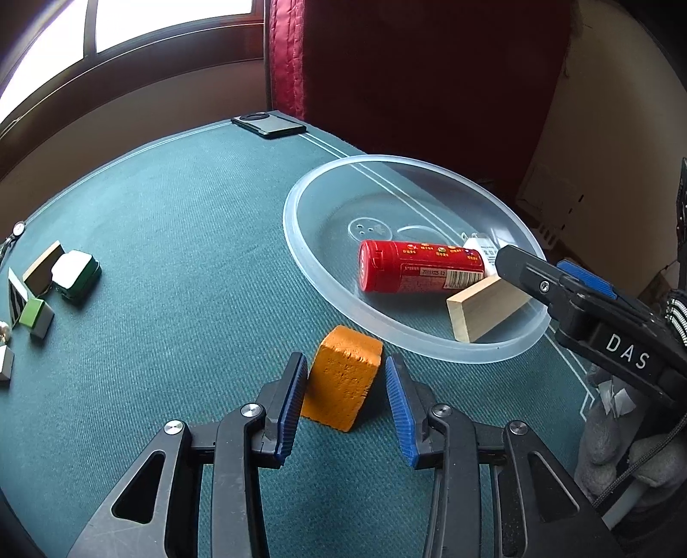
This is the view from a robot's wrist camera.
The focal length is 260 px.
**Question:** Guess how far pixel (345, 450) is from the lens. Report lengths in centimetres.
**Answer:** It's 11.7 cm away.

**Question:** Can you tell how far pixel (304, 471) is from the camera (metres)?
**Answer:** Around 0.108 m.

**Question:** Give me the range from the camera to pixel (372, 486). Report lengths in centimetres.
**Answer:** Close to 10.5 cm.

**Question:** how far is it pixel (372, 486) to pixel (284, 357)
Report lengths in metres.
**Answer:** I'd say 0.086 m.

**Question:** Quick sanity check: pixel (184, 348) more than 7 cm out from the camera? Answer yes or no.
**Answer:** Yes

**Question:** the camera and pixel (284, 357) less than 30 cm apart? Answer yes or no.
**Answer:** Yes

